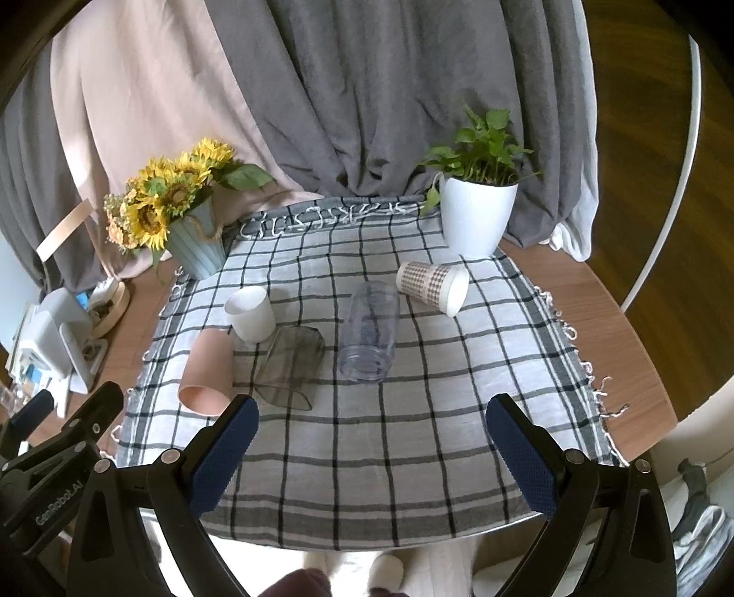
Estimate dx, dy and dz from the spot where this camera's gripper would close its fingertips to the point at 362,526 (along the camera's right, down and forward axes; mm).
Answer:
(-10, 183, 104)

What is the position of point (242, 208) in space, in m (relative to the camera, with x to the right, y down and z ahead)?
(-0.303, -0.253, 0.584)

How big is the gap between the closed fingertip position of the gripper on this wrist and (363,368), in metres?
0.204

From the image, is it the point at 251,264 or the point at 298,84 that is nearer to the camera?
the point at 298,84

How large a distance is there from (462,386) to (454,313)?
0.386ft

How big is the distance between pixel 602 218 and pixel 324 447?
25.21 inches

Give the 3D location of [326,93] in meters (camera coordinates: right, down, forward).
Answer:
(-0.083, -0.413, 0.402)

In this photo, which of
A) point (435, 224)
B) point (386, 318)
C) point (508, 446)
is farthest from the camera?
point (435, 224)

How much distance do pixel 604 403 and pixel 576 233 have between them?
0.384 metres

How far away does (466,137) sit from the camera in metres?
0.338

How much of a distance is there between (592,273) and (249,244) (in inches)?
30.50

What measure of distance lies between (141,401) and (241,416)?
43.2 cm

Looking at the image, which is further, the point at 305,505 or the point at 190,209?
the point at 190,209

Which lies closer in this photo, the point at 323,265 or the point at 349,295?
the point at 349,295

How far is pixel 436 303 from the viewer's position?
1.295 feet

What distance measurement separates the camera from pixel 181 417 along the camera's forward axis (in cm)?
32.5

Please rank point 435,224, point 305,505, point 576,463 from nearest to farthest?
point 576,463 < point 305,505 < point 435,224

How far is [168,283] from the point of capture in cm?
55.2

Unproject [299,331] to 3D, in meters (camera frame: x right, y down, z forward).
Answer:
(-0.109, 0.024, 0.418)

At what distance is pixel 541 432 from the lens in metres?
0.073

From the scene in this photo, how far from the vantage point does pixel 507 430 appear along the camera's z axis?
0.084 m

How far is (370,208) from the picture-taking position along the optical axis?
0.605 meters

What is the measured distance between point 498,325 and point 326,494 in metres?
0.327

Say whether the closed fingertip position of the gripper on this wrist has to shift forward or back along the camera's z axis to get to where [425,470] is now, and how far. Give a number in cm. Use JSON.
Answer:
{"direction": "forward", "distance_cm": 14.2}

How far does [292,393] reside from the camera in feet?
1.145

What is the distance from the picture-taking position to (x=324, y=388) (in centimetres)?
35.2

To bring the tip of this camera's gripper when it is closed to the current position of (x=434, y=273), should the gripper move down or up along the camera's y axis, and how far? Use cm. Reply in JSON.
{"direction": "up", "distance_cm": 9.6}
